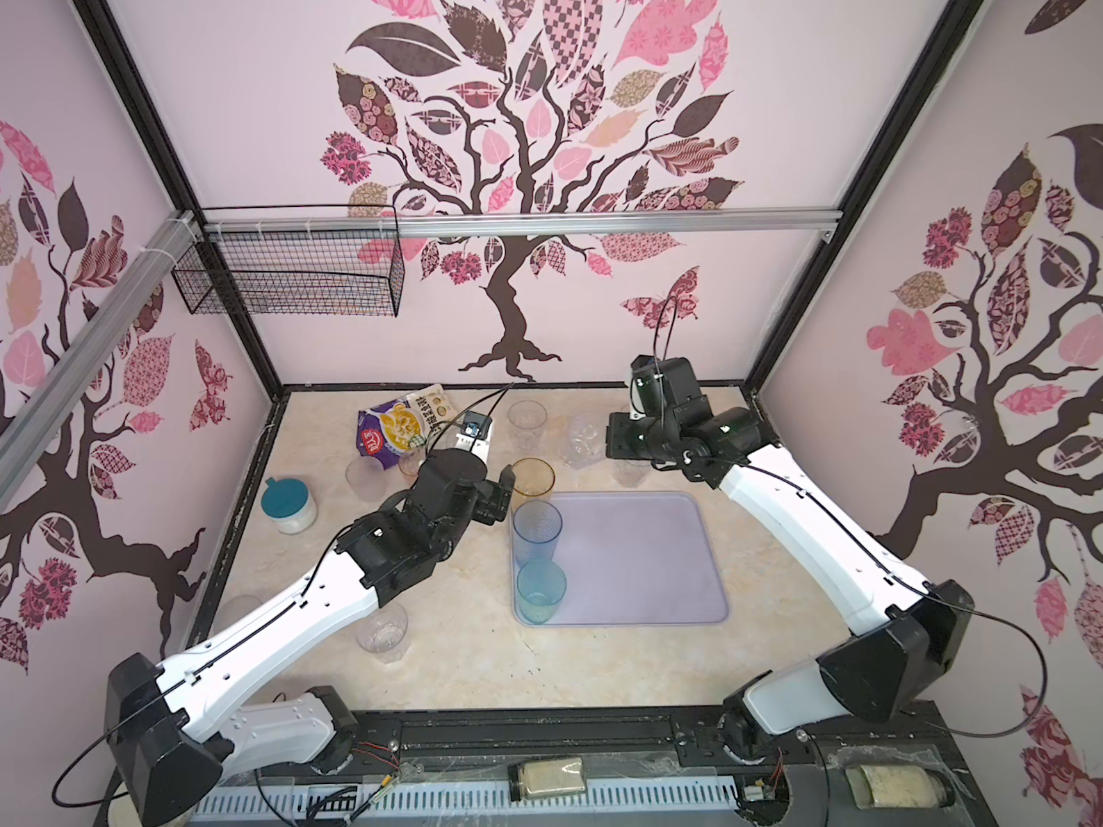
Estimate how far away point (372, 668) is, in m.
0.835
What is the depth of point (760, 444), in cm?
52.1
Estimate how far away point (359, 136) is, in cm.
83.4
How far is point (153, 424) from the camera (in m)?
0.836
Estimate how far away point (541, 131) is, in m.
0.835
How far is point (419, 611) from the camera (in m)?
0.892
